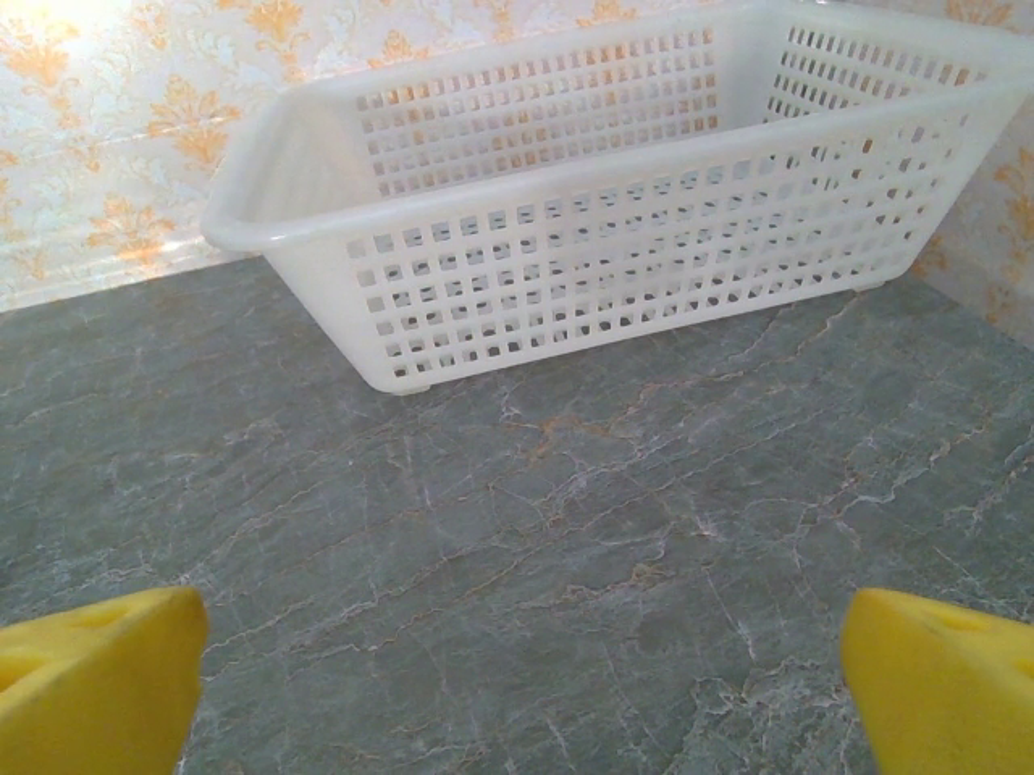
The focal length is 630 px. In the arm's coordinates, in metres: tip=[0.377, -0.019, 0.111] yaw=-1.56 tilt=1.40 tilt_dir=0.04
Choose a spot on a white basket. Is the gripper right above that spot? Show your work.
White basket: pixel (647, 242)
Where the gripper would land: below the picture
Offset right in the picture ≈ 0.046 m
Offset up in the picture ≈ 0.183 m
Picture right, in the arm's axes = (cos(yaw), sin(yaw)) = (cos(-1.56), sin(-1.56)) = (0.011, -1.000)
Picture up, in the arm's axes = (-sin(yaw), cos(yaw)) = (1.000, 0.011)
Move = offset right * picture right + offset up * picture up = 0.046 * (0.011, -1.000) + 0.183 * (1.000, 0.011) = (0.184, -0.044) m
Target = tip + move = (0.377, -0.019) + (0.184, -0.044) = (0.561, -0.063) m
Distance to move = sqrt(0.184^2 + (-0.044)^2) = 0.189 m
Lined up (within 0.02 m)? 0.189 >= 0.02, so no
